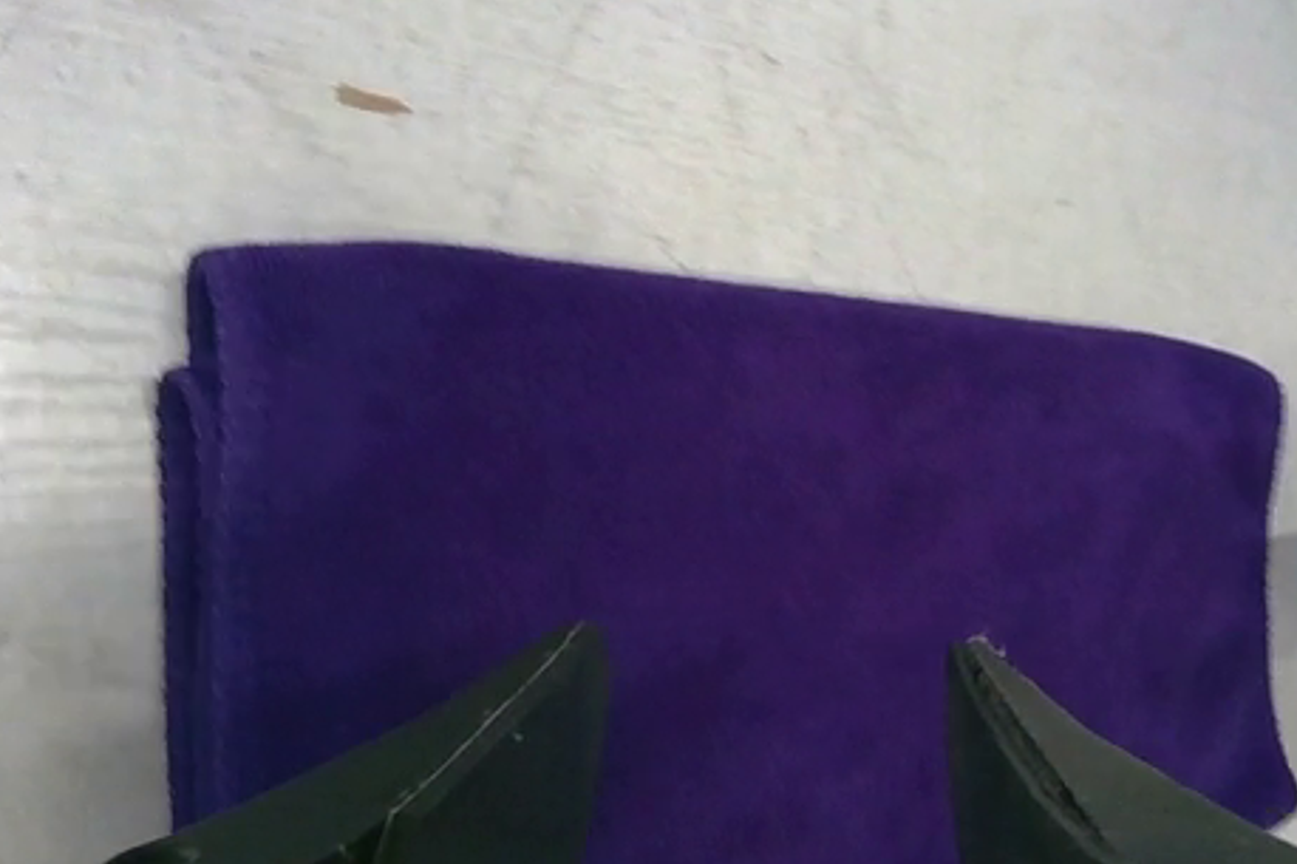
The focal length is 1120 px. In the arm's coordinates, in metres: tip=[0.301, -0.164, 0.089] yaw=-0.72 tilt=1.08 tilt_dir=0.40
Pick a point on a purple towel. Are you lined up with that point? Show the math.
Purple towel: at (446, 454)
Where the gripper would land if lowered vertically: (522, 629)
Gap right in the picture ≈ -0.021 m
Gap up in the picture ≈ 0.031 m
Picture right, in the arm's axes = (cos(yaw), sin(yaw)) = (cos(-0.72), sin(-0.72)) = (0.752, -0.659)
Picture up, in the arm's axes = (-sin(yaw), cos(yaw)) = (0.659, 0.752)
Move = gap right · picture right + gap up · picture up = -0.021 · (0.752, -0.659) + 0.031 · (0.659, 0.752) = (0.005, 0.037) m
Target = tip + move = (0.301, -0.164) + (0.005, 0.037) = (0.306, -0.127) m
Distance to move = √(0.005² + 0.037²) = 0.037 m
Lined up (within 0.02 m)? 0.037 ≥ 0.02, so no
